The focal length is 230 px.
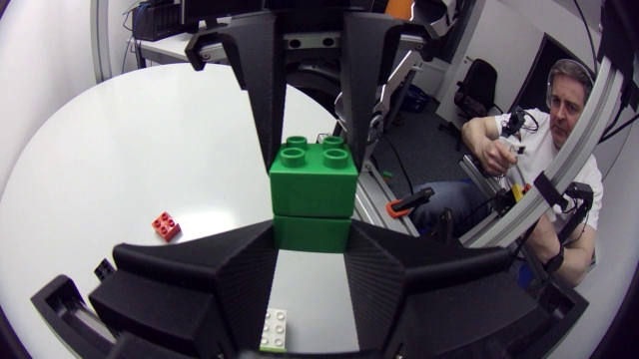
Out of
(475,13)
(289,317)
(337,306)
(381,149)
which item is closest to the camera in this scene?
(289,317)

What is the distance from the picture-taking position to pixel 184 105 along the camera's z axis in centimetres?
50.5

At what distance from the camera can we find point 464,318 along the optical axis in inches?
1.09

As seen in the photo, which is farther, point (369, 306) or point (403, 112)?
point (403, 112)

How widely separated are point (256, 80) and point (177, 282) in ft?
0.267

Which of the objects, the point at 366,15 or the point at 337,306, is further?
the point at 337,306

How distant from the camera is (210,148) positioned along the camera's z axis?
420 millimetres

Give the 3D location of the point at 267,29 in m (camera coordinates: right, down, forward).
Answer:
(-0.020, -0.065, 0.096)

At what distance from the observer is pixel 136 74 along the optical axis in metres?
0.583

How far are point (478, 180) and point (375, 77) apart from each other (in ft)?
2.228

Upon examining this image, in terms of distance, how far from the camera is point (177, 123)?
451 millimetres

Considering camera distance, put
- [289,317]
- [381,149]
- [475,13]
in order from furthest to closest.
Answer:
[475,13] > [381,149] > [289,317]

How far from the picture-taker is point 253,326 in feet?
0.200

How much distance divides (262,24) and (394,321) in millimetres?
127

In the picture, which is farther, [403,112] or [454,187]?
[403,112]

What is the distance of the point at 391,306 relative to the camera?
0.132 ft

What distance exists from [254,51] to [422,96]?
10.014ft

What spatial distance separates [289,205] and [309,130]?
464 millimetres

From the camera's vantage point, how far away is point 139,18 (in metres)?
0.735

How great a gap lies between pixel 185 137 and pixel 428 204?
28.40 inches

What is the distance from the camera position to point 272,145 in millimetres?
90

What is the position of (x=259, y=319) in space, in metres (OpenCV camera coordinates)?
(-0.019, 0.059, 0.069)

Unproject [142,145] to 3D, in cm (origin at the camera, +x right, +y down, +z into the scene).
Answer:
(-34.6, -3.6, 37.8)
